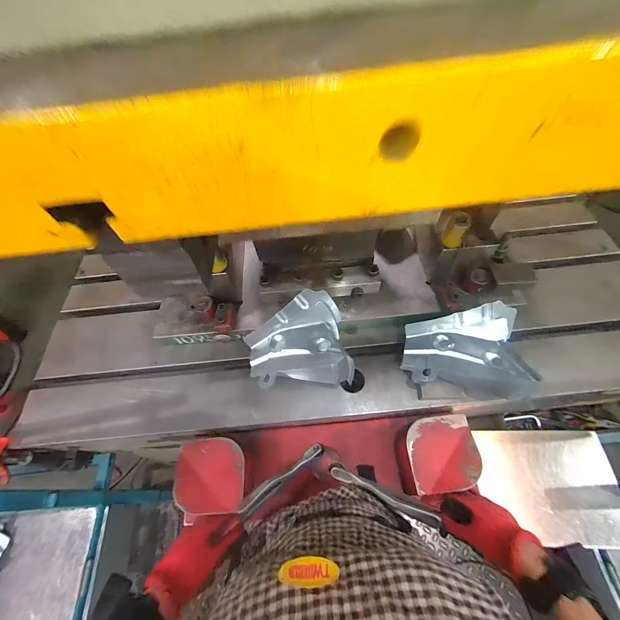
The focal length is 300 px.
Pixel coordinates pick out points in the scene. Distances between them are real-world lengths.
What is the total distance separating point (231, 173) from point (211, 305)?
47.8cm

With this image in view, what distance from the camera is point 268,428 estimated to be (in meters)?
0.599

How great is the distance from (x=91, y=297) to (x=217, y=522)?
23.71 inches

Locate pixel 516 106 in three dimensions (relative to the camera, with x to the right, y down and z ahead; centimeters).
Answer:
(11.5, -11.4, 16.7)

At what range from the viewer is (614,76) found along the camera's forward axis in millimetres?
159

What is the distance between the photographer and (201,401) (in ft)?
1.991

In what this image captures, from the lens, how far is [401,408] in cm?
57.5

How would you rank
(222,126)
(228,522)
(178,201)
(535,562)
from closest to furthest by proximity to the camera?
(222,126) → (178,201) → (535,562) → (228,522)

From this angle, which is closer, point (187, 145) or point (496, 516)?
point (187, 145)

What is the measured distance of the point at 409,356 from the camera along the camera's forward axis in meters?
0.582

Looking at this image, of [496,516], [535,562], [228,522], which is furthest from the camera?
[228,522]

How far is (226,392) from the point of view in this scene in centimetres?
61.5

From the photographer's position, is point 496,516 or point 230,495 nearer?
point 496,516

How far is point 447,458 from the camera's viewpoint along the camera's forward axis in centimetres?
50.8

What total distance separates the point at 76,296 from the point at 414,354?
0.806 metres

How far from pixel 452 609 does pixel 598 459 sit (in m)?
0.764

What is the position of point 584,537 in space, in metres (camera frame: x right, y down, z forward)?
(0.573, 0.474, 0.621)

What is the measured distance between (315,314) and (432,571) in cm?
40.7

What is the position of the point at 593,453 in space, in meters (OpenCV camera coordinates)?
(0.668, 0.337, 0.701)

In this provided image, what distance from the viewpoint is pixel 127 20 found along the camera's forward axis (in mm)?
183

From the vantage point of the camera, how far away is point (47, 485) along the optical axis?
73.1 centimetres

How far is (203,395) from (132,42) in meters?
0.553

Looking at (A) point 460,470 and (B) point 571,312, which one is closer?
(A) point 460,470
